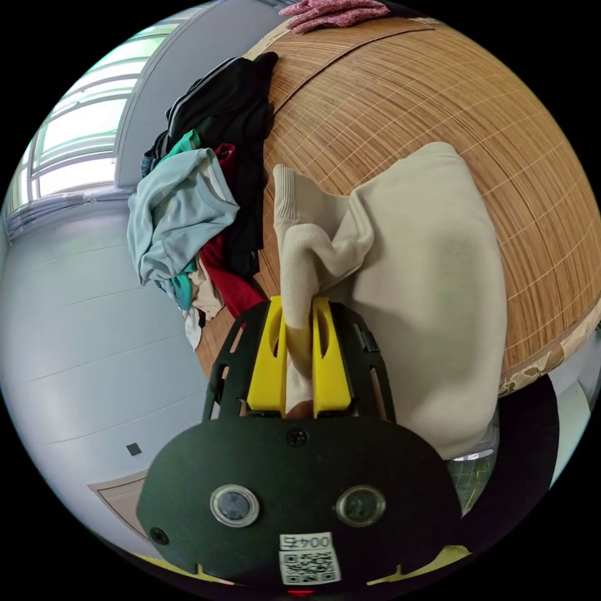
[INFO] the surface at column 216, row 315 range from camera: 79.5 centimetres
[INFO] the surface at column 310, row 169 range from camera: 33.0 centimetres
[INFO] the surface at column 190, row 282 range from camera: 63.4 centimetres
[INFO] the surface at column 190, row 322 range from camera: 102.4 centimetres
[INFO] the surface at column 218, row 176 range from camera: 35.4 centimetres
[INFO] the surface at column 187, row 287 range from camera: 65.1 centimetres
